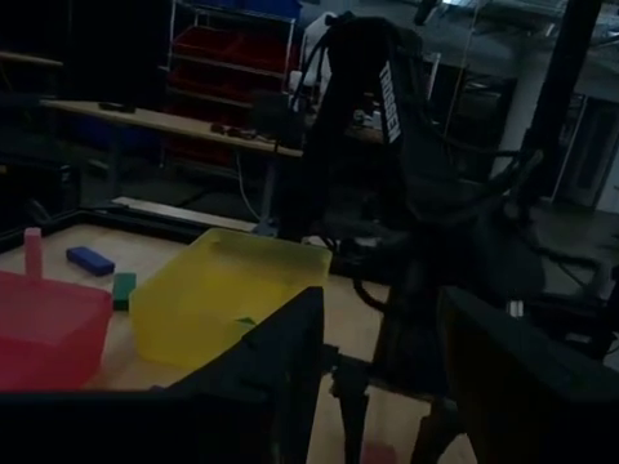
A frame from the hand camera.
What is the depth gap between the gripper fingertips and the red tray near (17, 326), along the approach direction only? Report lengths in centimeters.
about 24.2 cm
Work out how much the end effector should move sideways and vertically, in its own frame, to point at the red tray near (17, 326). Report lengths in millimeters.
left by 324 mm, down by 160 mm
